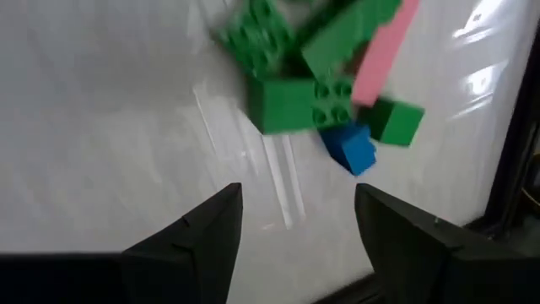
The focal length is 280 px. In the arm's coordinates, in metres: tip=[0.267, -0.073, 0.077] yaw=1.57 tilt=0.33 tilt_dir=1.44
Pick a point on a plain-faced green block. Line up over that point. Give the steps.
Plain-faced green block: at (392, 118)
Spot straight below the gripper: (245, 132)
Gap right in the image ≈ 0.094 m
Gap up in the image ≈ 0.009 m
Image right, in the arm's axes = (cos(yaw), sin(yaw)) = (cos(1.57), sin(1.57)) = (0.001, 1.000)
Image up, in the arm's axes = (-sin(yaw), cos(yaw)) = (-1.000, 0.001)
Move = gap right × image right + gap up × image up = 0.094 × (0.001, 1.000) + 0.009 × (-1.000, 0.001) = (-0.009, 0.094) m
Target = tip + move = (0.267, -0.073) + (-0.009, 0.094) = (0.258, 0.021) m
Length of the move = √((-0.009)² + 0.094²) = 0.094 m
Lined up already (within 0.02 m)? 0.094 ≥ 0.02, so no
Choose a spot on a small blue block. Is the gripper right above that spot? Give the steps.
Small blue block: at (346, 138)
Spot straight below the gripper: (245, 132)
Gap right in the image ≈ 0.062 m
Gap up in the image ≈ -0.003 m
Image right, in the arm's axes = (cos(yaw), sin(yaw)) = (cos(1.57), sin(1.57)) = (0.001, 1.000)
Image up, in the arm's axes = (-sin(yaw), cos(yaw)) = (-1.000, 0.001)
Move = gap right × image right + gap up × image up = 0.062 × (0.001, 1.000) + (-0.003) × (-1.000, 0.001) = (0.003, 0.062) m
Target = tip + move = (0.267, -0.073) + (0.003, 0.062) = (0.270, -0.011) m
Length of the move = √(0.003² + 0.062²) = 0.062 m
Lined up (within 0.02 m)? 0.062 ≥ 0.02, so no
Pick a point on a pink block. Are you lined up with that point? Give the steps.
Pink block: at (372, 75)
Spot straight below the gripper: (245, 132)
Gap right in the image ≈ 0.082 m
Gap up in the image ≈ 0.036 m
Image right, in the arm's axes = (cos(yaw), sin(yaw)) = (cos(1.57), sin(1.57)) = (0.001, 1.000)
Image up, in the arm's axes = (-sin(yaw), cos(yaw)) = (-1.000, 0.001)
Move = gap right × image right + gap up × image up = 0.082 × (0.001, 1.000) + 0.036 × (-1.000, 0.001) = (-0.036, 0.082) m
Target = tip + move = (0.267, -0.073) + (-0.036, 0.082) = (0.231, 0.009) m
Length of the move = √((-0.036)² + 0.082²) = 0.090 m
Lined up (within 0.02 m)? 0.090 ≥ 0.02, so no
